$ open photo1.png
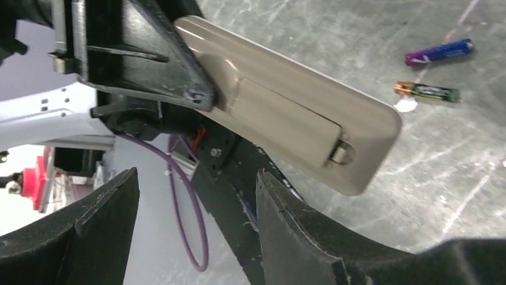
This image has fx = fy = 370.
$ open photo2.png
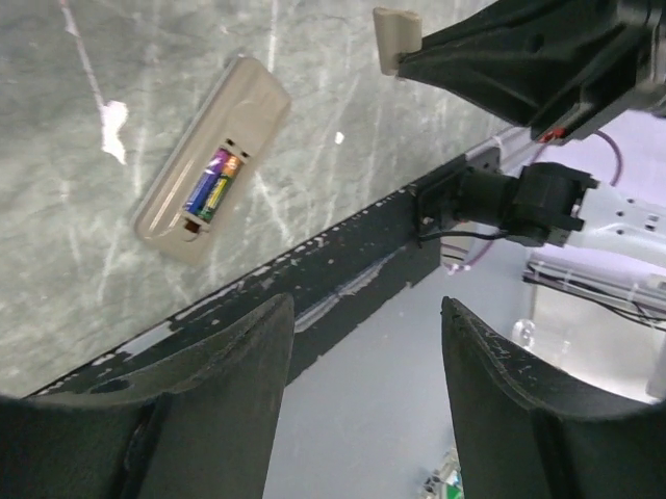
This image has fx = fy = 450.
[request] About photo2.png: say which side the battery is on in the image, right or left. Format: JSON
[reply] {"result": "left"}
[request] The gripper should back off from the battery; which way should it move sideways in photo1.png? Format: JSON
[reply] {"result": "left"}
